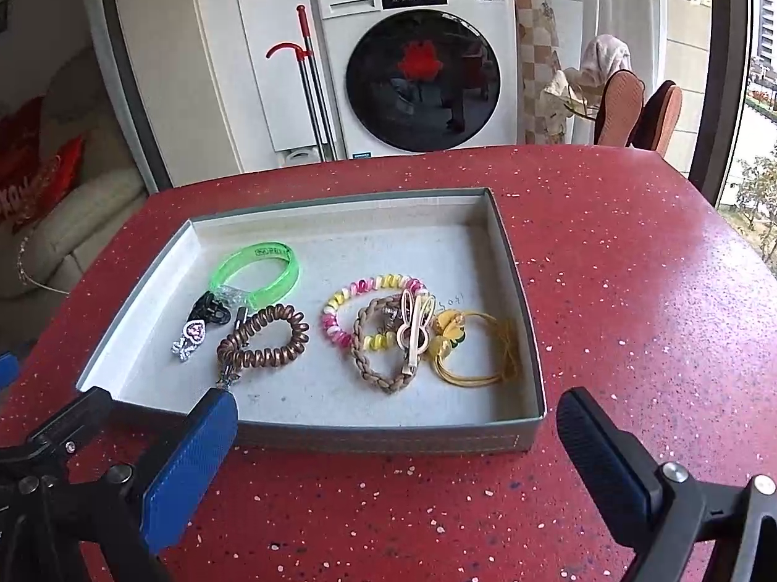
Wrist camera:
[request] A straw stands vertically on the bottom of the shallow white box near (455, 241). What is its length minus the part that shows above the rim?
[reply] 1.3 inches.
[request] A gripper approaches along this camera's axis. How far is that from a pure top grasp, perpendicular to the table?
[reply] 48 degrees.
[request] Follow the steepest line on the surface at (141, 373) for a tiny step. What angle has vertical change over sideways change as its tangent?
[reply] 1 degree.
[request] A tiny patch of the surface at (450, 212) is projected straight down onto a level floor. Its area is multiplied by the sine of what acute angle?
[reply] 11 degrees.
